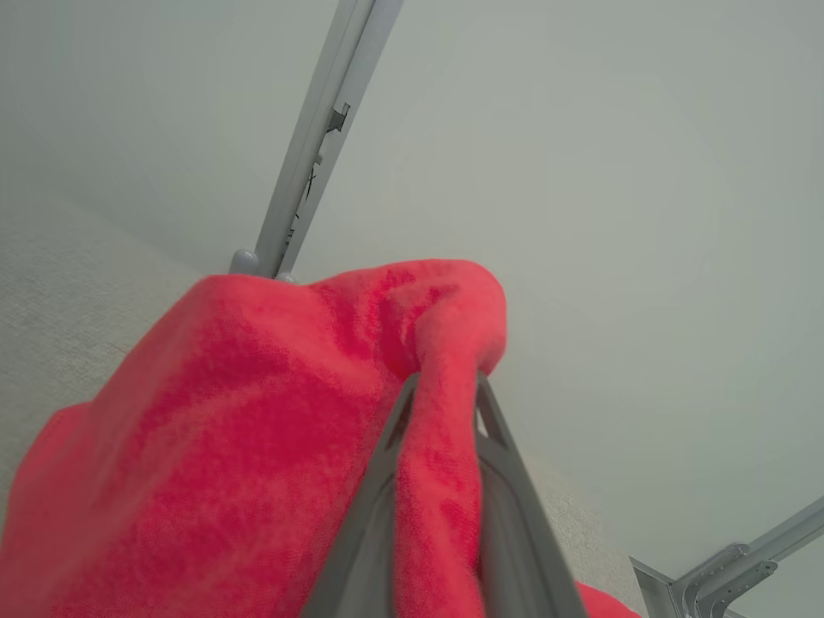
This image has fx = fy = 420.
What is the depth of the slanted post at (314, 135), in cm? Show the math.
Real size ~ 6.8 cm
Endpoints: (294, 127), (341, 146)
Apparent size = sqrt((341 - 294)**2 + (146 - 127)**2) = 51 px
Distance = focal length * real size / apparent size = 420 * 6.8 / 51 = 56.0 cm
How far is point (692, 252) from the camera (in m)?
0.561
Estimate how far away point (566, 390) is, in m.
0.672
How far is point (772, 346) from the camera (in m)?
0.597
